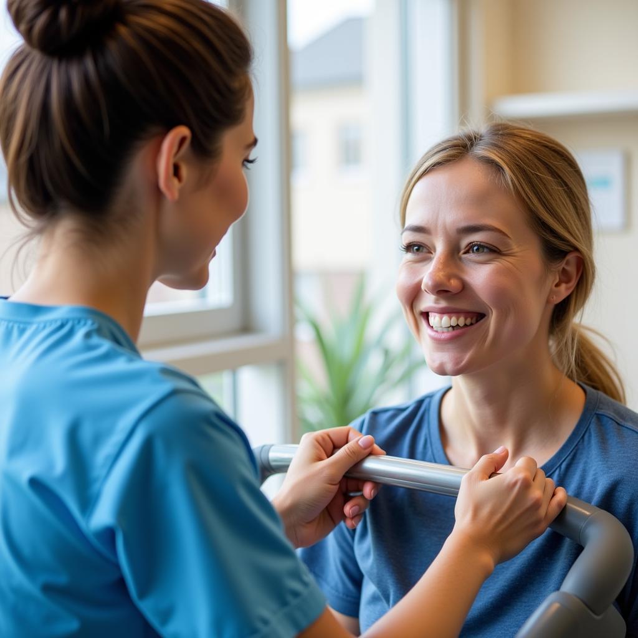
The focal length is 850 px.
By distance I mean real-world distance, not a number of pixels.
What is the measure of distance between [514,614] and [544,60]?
3143mm

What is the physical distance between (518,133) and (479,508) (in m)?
0.68

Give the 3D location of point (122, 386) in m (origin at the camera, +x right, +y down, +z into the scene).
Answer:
(-0.16, 0.06, 0.70)

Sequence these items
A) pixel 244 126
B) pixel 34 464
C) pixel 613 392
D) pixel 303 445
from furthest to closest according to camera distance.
pixel 613 392, pixel 303 445, pixel 244 126, pixel 34 464

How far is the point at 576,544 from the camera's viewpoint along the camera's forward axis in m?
1.17

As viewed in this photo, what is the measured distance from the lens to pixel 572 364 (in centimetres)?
140

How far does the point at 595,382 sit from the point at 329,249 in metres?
9.51

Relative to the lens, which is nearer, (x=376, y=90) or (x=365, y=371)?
(x=365, y=371)

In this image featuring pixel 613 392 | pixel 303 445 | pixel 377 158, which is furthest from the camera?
pixel 377 158

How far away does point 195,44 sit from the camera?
77cm

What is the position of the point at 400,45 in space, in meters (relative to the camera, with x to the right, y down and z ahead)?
(0.34, -1.15, 3.55)

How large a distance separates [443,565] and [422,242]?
598mm

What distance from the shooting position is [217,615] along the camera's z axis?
2.26 ft

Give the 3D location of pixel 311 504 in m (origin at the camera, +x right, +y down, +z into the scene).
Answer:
(-0.01, 0.26, 1.18)

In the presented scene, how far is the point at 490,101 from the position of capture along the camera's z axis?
3.61m

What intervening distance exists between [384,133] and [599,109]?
34.7 inches

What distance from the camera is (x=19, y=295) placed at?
0.82 meters

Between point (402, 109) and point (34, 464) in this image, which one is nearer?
point (34, 464)

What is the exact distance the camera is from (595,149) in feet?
12.1

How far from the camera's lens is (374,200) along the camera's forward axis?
3.56 m

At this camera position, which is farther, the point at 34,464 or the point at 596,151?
the point at 596,151

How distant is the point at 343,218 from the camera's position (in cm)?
1093

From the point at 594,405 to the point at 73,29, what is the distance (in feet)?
3.05
